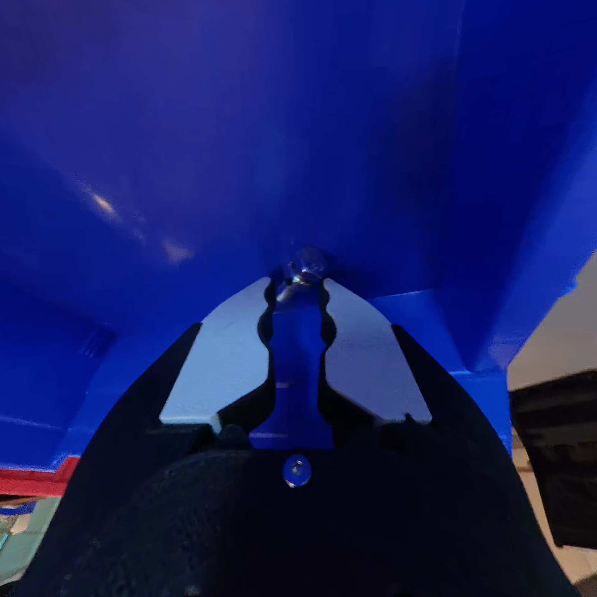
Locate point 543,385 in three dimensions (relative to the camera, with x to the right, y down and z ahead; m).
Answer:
(1.251, 0.441, 1.277)

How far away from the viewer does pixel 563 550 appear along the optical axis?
1576mm

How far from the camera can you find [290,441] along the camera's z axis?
0.424 feet

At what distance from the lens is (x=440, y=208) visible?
0.344ft

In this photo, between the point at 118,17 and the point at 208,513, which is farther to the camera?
the point at 118,17

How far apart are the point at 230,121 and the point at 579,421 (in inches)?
70.28

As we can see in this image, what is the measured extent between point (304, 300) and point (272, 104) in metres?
0.104

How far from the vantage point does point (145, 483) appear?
48 millimetres

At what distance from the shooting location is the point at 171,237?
0.422 feet

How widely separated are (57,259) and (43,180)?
59 mm

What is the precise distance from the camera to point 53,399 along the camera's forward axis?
0.600ft

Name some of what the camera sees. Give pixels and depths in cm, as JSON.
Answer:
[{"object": "small silver bolt", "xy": [305, 270], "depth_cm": 11.9}, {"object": "blue bin", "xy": [226, 129], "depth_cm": 8.7}]

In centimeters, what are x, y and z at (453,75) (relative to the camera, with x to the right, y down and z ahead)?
(4.4, -6.3, 7.1)

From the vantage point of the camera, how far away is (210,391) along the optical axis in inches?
2.74

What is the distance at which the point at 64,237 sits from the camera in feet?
0.437

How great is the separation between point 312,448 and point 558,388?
172.8cm

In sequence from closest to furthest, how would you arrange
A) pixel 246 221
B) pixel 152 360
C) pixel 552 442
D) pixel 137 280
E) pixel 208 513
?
pixel 208 513, pixel 246 221, pixel 137 280, pixel 152 360, pixel 552 442

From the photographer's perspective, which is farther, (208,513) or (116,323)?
(116,323)
